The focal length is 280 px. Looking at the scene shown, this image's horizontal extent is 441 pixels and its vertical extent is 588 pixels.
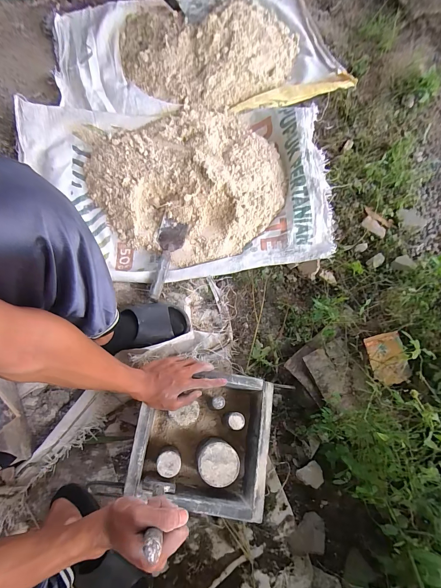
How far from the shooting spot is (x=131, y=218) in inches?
28.93

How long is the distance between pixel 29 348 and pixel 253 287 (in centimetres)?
56.9

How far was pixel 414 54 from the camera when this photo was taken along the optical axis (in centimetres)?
106.6

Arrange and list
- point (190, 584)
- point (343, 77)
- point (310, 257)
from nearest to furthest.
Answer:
point (190, 584) → point (310, 257) → point (343, 77)

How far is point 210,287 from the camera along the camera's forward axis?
28.43 inches

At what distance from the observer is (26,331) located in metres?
0.24

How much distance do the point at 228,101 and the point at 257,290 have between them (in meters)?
0.59

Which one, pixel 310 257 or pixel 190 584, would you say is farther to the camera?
pixel 310 257

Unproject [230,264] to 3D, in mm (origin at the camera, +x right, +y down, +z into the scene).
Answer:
(17, -61, 733)

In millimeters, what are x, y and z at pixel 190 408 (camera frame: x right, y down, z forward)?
(-58, 219, 491)

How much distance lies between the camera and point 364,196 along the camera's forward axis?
2.910 ft

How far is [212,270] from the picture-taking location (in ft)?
2.39

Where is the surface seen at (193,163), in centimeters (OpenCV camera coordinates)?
(-7.9, -31.6, 77.8)

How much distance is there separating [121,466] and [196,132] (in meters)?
0.86

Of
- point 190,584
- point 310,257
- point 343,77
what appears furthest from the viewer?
point 343,77

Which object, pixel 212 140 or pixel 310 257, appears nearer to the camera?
pixel 310 257

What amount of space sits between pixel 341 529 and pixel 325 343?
1.280ft

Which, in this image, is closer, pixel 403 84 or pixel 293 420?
pixel 293 420

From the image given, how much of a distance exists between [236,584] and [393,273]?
0.80 meters

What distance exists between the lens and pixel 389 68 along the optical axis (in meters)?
1.05

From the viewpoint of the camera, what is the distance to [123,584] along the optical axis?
0.41 meters

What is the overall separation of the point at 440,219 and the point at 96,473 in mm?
1088

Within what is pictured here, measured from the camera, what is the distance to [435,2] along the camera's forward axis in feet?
3.74
